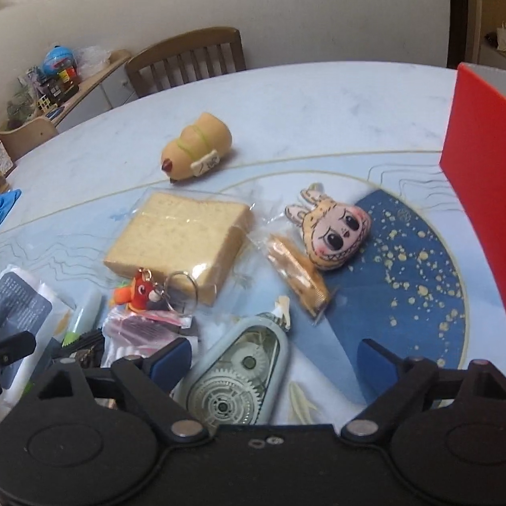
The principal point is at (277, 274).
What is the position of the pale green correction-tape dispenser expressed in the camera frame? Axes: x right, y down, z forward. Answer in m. (-0.020, 0.056, 0.154)
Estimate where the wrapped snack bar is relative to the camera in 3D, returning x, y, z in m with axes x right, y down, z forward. (0.014, 0.002, 0.185)
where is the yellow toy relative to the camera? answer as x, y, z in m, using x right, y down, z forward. (-0.075, -0.117, 0.260)
